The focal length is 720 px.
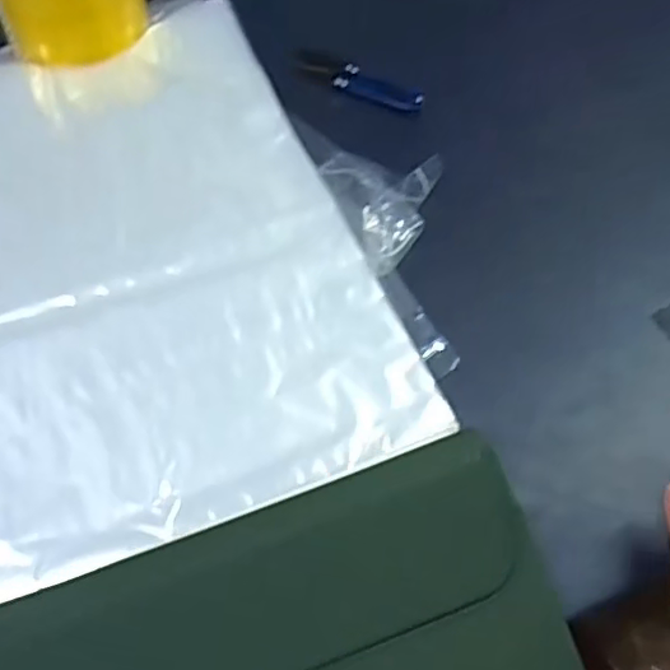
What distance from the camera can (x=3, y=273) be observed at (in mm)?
457

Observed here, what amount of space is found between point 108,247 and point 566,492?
0.33m

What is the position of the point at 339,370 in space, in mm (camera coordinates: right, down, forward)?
(2, 23, 435)

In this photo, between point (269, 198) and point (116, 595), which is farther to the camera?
point (269, 198)

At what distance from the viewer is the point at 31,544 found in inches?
14.44

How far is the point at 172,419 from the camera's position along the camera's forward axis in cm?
41.2

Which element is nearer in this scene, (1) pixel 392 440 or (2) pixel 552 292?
(1) pixel 392 440

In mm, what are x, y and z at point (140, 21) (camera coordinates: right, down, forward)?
(-152, -240, 591)

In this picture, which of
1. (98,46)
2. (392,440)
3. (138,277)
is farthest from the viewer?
(98,46)

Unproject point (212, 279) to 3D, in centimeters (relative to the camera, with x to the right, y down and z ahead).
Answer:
(-7.9, -3.4, 46.4)

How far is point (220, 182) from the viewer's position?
1.704 ft

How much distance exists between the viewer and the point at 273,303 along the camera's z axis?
45.1 cm

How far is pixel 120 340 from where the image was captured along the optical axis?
436 millimetres

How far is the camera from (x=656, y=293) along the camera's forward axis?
0.48 m

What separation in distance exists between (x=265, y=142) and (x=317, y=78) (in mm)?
79

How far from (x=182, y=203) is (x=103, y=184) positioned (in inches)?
2.26

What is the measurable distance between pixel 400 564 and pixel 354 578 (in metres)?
0.02

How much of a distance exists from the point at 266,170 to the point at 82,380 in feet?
0.66

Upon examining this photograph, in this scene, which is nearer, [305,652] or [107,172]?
[305,652]

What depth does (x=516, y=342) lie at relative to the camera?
463mm

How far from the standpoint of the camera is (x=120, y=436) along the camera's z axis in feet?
1.33

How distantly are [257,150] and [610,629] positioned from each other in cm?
49.9

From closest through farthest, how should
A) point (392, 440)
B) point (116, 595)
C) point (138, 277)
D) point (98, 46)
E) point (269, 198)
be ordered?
1. point (116, 595)
2. point (392, 440)
3. point (138, 277)
4. point (269, 198)
5. point (98, 46)
